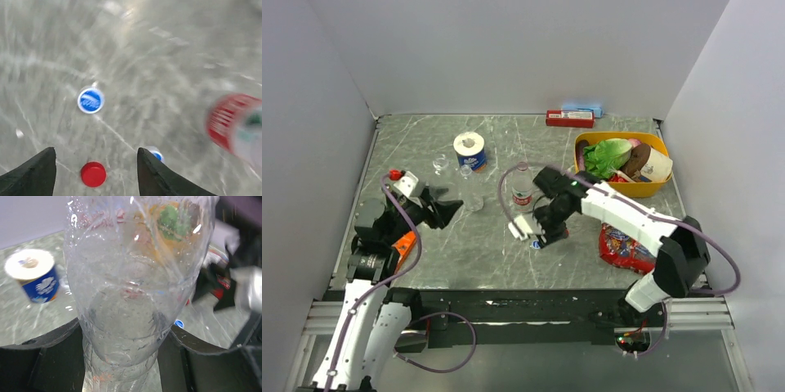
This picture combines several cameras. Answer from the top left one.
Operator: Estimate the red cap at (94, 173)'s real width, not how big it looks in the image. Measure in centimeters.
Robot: About 3.3 cm, judging by the image.
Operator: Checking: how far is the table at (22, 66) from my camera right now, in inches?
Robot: About 11.1 in from the camera.
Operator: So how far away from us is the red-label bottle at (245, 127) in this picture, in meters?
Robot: The depth is 0.222 m.
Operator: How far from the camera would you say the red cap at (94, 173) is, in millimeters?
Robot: 319 mm or so.
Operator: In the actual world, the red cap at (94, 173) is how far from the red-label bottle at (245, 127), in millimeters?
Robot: Around 178 mm, point to point.
